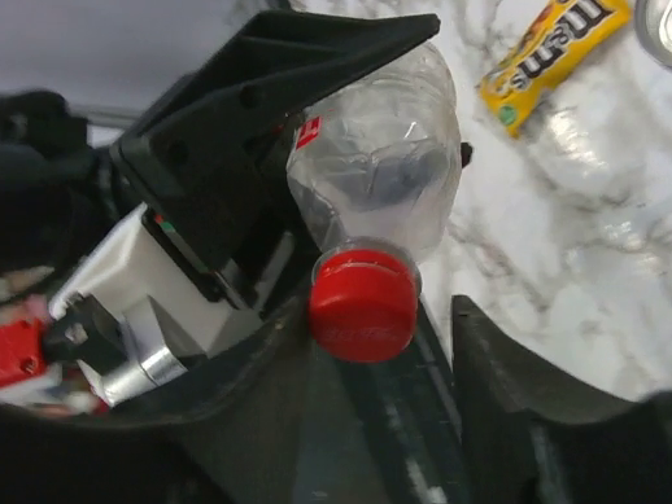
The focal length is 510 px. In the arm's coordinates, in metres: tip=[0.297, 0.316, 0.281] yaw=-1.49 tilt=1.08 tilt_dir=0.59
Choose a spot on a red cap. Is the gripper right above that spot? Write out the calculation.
Red cap: at (363, 297)
Where the gripper would land: (657, 266)
Gap right in the picture ≈ 0.009 m (as if seen from straight overhead; perspective puts the point's pixel left of the landing spot)
Gap up in the picture ≈ 0.004 m
Picture right, in the arm's axes = (cos(yaw), sin(yaw)) = (cos(-1.49), sin(-1.49)) = (0.081, -0.997)
Picture up, in the arm's axes = (-sin(yaw), cos(yaw)) = (0.997, 0.081)
Move = gap right × picture right + gap up × picture up = 0.009 × (0.081, -0.997) + 0.004 × (0.997, 0.081) = (0.005, -0.009) m
New position = tip + move = (0.297, 0.316) + (0.005, -0.009) = (0.302, 0.307) m
Distance to move = √(0.005² + (-0.009)²) = 0.010 m
Lined up (within 0.02 m)? 0.010 < 0.02, so yes
